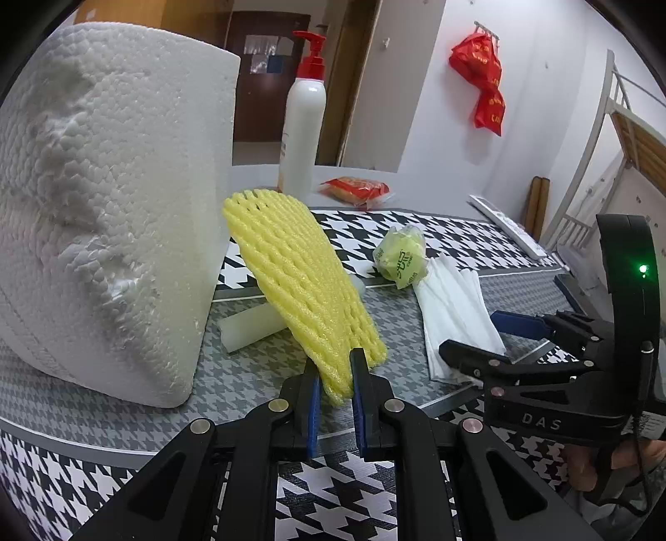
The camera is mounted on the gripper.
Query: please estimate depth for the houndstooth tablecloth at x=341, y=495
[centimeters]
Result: 9.6 cm
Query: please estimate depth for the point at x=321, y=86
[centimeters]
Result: 19.1 cm
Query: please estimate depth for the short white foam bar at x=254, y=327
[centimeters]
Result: 14.9 cm
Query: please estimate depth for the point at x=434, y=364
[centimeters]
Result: 15.7 cm
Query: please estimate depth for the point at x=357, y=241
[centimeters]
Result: 25.1 cm
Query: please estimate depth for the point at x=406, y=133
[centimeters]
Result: 111.5 cm
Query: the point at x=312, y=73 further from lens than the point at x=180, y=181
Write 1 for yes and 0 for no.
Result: 1
